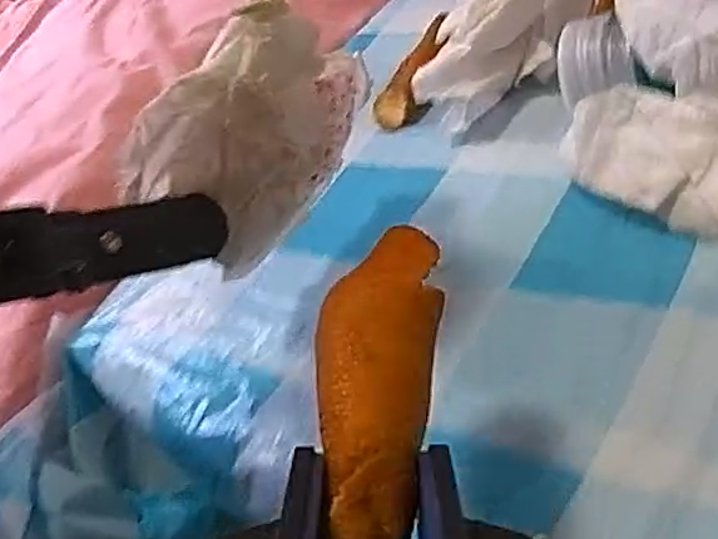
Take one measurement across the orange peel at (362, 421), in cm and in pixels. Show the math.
Actual span ≈ 1.8 cm
Edges: (317, 416), (426, 430)
Span in pixels = √((426 − 317)² + (430 − 416)²) = 110 px
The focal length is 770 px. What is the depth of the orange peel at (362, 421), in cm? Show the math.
Depth = focal length × actual span / span in pixels = 770 × 1.8 / 110 = 12.6 cm
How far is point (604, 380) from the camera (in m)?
0.20
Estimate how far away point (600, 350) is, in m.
0.21
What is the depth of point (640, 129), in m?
0.23
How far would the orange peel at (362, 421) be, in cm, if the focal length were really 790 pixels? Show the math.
Depth = focal length × actual span / span in pixels = 790 × 1.8 / 110 = 12.9 cm
